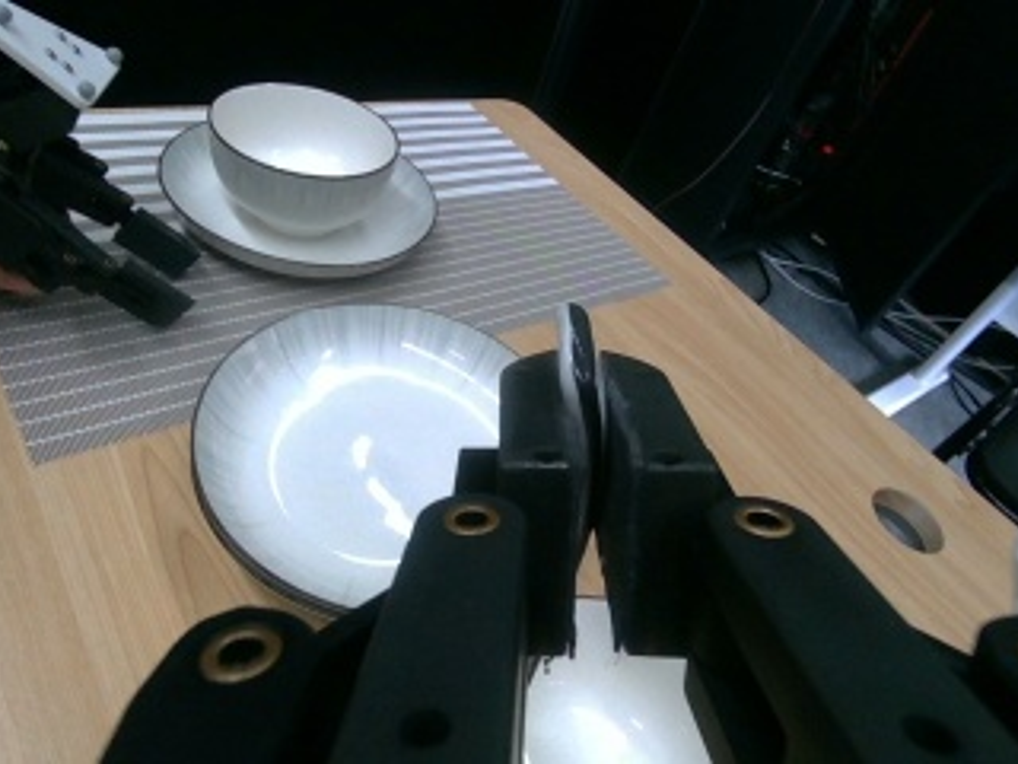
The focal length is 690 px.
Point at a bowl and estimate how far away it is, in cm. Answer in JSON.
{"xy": [303, 144], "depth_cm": 47.3}
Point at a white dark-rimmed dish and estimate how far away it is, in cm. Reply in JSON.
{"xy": [609, 714], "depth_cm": 24.0}
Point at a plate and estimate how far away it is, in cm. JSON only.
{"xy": [198, 186], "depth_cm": 45.7}
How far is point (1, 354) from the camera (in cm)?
33.6
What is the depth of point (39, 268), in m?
0.310
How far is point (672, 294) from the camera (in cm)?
55.7
